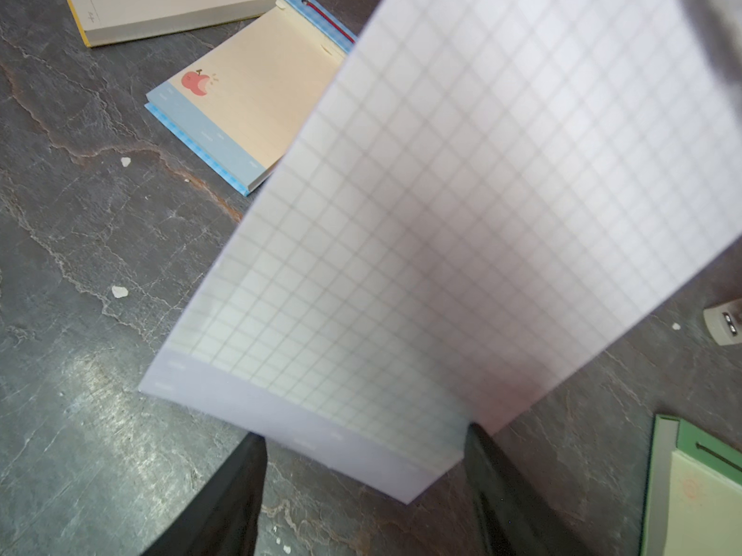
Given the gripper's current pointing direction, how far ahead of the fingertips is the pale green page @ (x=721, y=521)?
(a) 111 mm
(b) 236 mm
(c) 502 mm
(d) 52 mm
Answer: d
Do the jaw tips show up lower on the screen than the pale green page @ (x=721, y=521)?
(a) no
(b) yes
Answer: a
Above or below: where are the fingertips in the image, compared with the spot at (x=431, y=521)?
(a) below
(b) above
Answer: b
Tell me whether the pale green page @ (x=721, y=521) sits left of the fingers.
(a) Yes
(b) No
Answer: b
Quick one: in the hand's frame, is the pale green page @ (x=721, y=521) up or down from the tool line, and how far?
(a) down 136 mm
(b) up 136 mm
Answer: a
